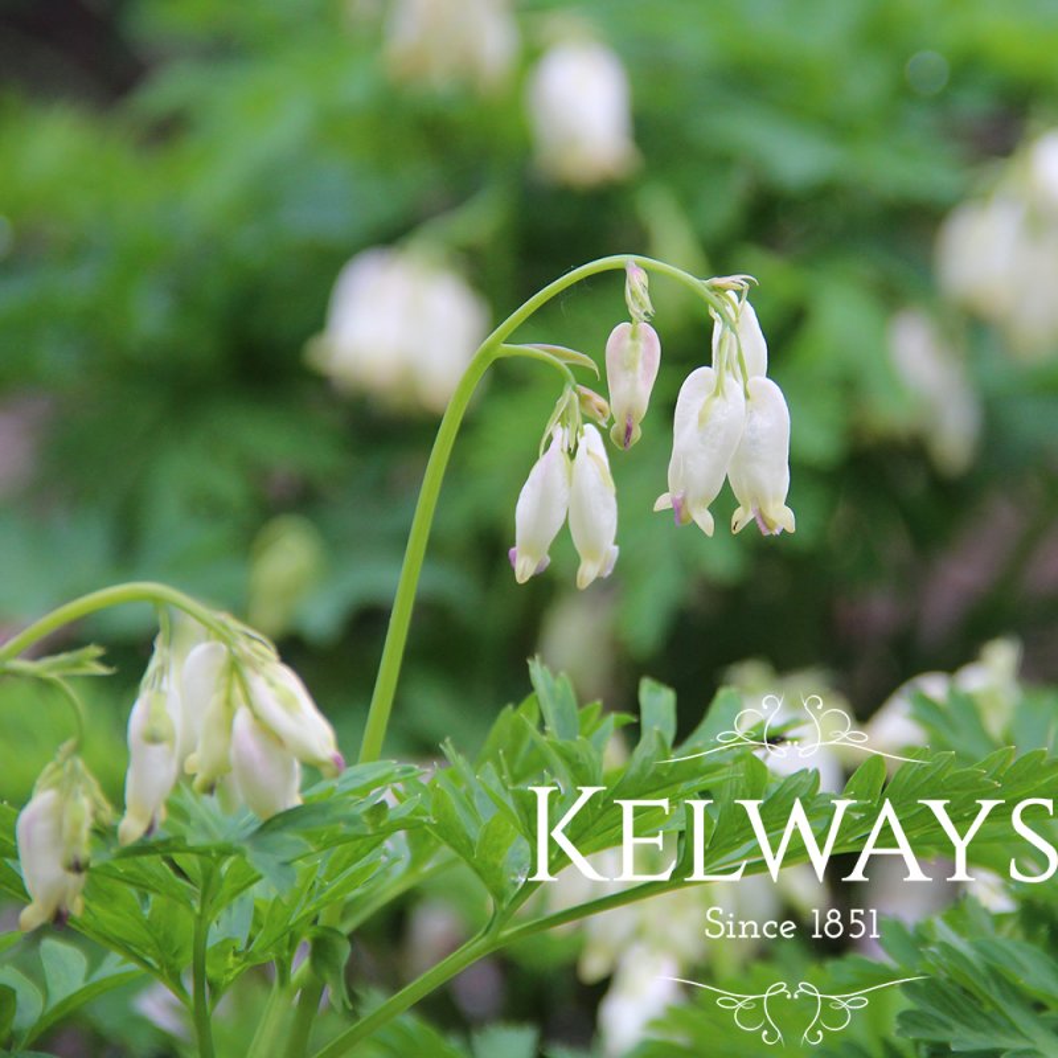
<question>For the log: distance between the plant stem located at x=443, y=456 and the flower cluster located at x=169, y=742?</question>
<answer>Around 5.1 cm.</answer>
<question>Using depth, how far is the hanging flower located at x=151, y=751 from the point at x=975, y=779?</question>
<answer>roughly 10.3 cm</answer>
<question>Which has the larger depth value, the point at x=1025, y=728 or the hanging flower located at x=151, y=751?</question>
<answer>the point at x=1025, y=728</answer>
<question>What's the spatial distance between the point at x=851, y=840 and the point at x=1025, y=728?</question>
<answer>~9.0 cm</answer>
